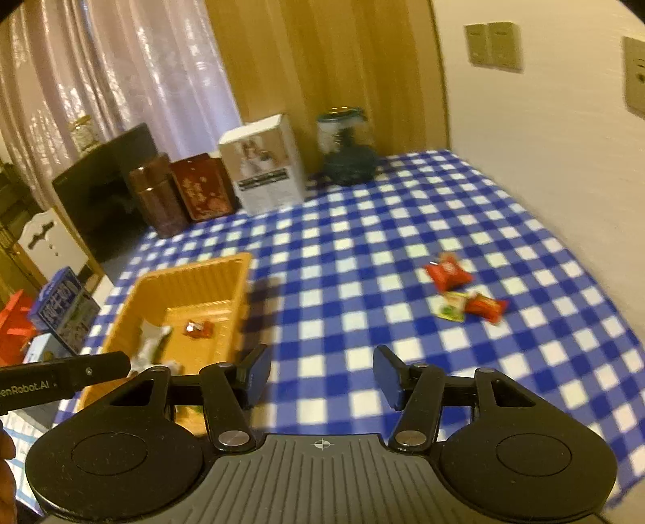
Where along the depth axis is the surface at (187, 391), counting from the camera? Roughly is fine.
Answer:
8 centimetres.
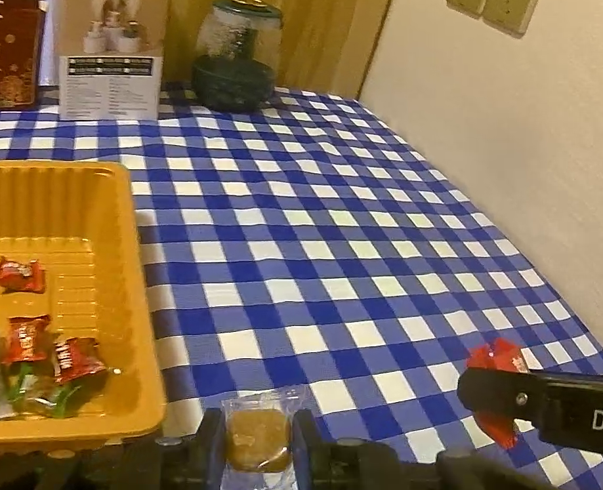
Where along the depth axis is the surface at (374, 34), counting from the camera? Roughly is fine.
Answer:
85 centimetres.
